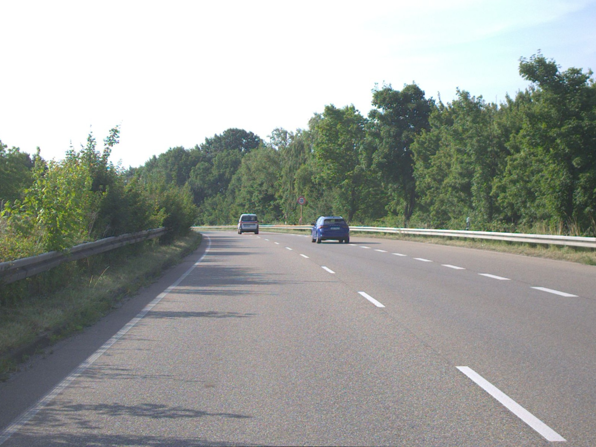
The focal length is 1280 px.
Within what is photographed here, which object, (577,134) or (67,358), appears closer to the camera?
(67,358)

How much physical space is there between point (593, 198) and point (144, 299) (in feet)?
106

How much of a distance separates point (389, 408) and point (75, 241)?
10.7m

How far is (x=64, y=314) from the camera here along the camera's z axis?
16801 millimetres

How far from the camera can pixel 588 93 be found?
49.5 meters

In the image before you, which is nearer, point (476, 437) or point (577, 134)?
point (476, 437)

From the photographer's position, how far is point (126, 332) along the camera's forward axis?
1664cm

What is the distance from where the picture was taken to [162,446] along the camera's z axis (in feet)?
28.1

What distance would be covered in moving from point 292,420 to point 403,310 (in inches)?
429

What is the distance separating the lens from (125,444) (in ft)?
28.3

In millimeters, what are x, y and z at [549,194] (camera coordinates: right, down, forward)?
(10563, -1205, 53595)

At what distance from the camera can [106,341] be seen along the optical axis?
15354 millimetres

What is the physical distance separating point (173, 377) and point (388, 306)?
31.5 feet

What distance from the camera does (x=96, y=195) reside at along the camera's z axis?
82.5 ft

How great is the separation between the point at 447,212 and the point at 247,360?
64222 millimetres

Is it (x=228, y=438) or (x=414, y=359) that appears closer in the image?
(x=228, y=438)

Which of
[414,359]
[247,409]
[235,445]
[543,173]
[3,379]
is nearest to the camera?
[235,445]

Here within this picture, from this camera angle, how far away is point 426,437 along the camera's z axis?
885 cm

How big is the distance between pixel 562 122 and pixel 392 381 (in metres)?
38.4

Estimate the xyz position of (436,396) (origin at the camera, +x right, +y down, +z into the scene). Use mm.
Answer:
(1161, 1437, 10699)

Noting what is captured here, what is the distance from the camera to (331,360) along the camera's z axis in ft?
44.0

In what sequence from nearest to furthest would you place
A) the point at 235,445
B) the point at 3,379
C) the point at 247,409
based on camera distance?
the point at 235,445 < the point at 247,409 < the point at 3,379

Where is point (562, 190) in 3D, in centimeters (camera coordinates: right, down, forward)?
(1031, -128, 4985)
